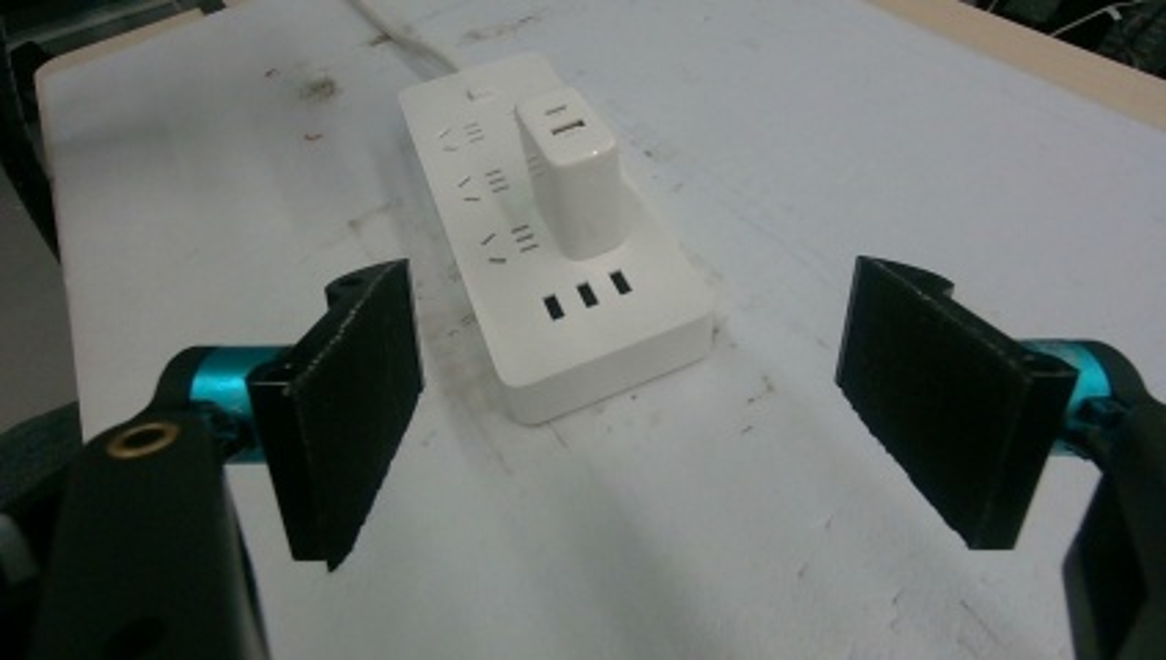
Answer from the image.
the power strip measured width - 8.3 centimeters
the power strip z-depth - 23.5 centimeters
